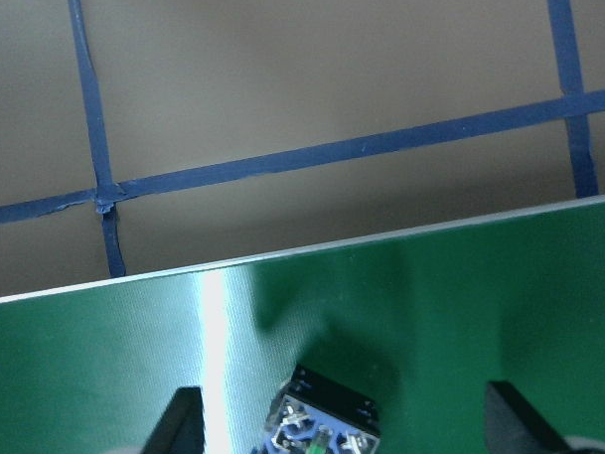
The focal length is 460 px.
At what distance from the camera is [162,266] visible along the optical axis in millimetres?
254

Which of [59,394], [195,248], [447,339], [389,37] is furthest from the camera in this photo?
[195,248]

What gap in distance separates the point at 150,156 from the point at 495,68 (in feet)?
0.598

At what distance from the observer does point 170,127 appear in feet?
0.820

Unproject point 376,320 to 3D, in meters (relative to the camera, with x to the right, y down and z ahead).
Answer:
(0.027, 0.034, 0.168)

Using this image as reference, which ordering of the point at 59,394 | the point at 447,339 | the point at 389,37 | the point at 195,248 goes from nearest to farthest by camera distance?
the point at 447,339 → the point at 59,394 → the point at 389,37 → the point at 195,248

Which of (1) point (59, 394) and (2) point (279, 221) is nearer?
(1) point (59, 394)

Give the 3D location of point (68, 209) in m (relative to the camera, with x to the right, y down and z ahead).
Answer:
(-0.132, -0.010, 0.262)

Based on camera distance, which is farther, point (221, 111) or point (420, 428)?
point (221, 111)

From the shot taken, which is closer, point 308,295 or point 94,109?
point 308,295

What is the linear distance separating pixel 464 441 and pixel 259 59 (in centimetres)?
19.8

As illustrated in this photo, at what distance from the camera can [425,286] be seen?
0.164 metres

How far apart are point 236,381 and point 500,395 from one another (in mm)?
94

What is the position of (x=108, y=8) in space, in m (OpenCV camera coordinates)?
(-0.106, -0.120, 0.253)

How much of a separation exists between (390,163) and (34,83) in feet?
0.672

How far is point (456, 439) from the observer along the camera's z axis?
16.5cm

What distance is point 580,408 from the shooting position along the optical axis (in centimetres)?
15.7

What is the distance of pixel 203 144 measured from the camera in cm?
24.7

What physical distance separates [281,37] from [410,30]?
65 millimetres

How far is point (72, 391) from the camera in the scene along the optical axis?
0.188m

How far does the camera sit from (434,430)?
16.6 cm

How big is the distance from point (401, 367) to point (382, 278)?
33mm

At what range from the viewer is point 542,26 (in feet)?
0.712
